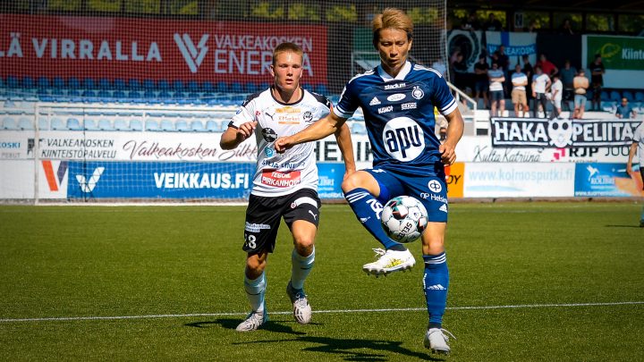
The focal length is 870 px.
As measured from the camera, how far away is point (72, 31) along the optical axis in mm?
29641

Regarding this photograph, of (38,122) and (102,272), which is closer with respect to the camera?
(102,272)

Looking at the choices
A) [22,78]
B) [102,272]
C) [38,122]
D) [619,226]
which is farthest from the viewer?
[22,78]

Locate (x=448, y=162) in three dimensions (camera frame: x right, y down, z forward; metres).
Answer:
(0.84, -0.12, 5.77)

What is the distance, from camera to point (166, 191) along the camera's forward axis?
73.8 ft

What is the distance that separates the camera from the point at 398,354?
19.1 feet

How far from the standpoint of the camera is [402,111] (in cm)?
598

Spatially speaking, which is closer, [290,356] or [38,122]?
[290,356]

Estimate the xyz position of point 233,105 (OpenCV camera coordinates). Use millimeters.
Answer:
(-2865, -2473, 28203)

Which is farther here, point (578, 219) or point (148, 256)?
point (578, 219)

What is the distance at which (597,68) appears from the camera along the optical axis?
33125 mm

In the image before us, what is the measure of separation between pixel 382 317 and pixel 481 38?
27.0 metres

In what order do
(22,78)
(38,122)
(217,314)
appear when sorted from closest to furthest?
(217,314) → (38,122) → (22,78)

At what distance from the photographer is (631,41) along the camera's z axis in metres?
35.6

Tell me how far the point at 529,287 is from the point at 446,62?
819 inches

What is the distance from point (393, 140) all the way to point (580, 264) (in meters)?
6.19

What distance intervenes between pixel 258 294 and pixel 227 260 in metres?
4.68

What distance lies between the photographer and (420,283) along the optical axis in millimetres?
9703

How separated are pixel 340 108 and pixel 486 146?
18619 millimetres

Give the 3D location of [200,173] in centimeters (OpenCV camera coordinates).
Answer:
(-314, -19, 2250)

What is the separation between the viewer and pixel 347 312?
7.62 m

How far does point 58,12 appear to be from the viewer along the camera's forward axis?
29625 mm

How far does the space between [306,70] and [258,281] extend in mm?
24487
